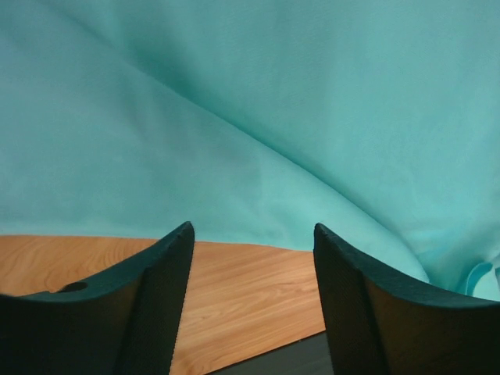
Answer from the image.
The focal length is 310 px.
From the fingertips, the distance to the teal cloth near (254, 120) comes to 7.4 cm.
